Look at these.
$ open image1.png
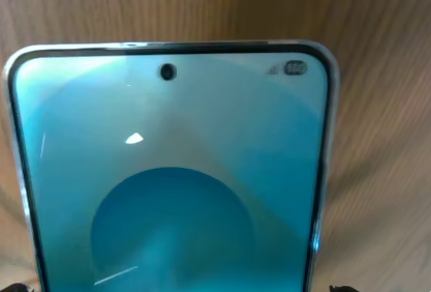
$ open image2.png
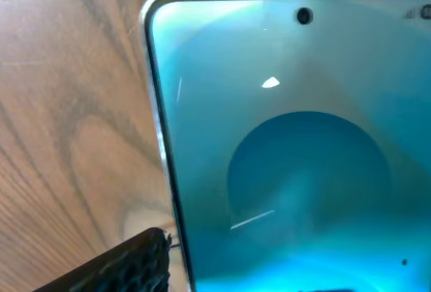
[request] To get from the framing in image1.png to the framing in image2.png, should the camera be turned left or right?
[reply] Left.
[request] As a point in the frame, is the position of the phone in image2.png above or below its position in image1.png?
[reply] Above.
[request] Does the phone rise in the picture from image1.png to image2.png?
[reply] Yes.
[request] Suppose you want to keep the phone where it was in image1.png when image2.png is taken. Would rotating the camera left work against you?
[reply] Yes.
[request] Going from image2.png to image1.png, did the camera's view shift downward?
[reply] No.
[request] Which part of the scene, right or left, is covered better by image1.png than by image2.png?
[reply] Right.
